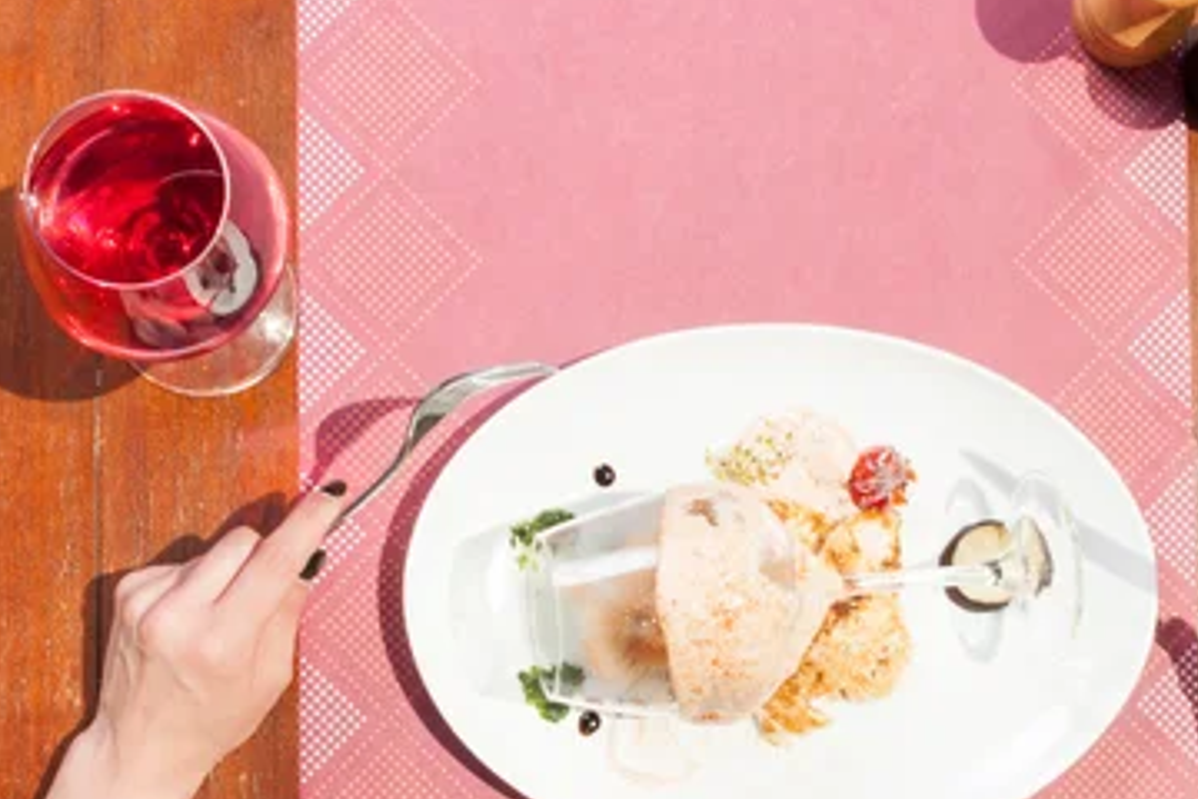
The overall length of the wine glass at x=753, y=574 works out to nine inches.
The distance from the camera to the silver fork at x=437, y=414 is twenty-nine inches.
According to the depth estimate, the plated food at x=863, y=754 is thirty inches from the camera.
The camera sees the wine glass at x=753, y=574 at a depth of twenty-eight inches.
